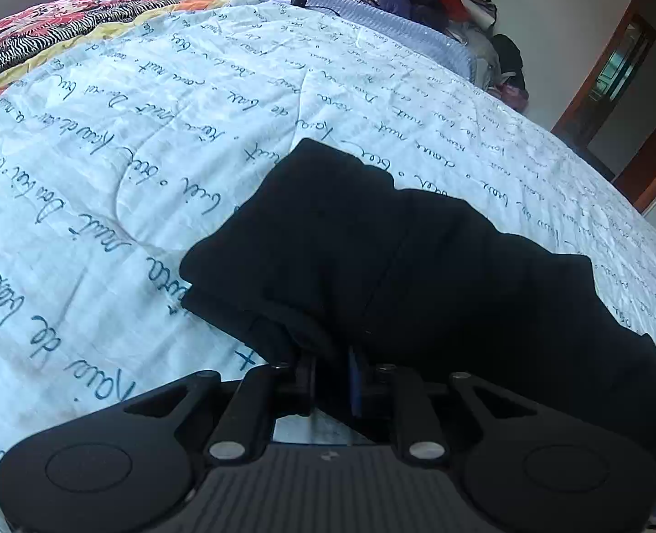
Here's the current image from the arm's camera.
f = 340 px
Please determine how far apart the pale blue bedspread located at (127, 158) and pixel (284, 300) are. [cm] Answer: About 16.6 centimeters.
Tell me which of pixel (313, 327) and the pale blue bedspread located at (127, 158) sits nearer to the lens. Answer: pixel (313, 327)
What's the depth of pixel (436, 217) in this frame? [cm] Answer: About 22.8 centimeters from the camera.
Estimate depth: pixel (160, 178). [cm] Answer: 20.9 centimeters, roughly.
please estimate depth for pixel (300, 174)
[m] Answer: It's about 0.224 meters away.
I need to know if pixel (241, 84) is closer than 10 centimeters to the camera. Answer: no
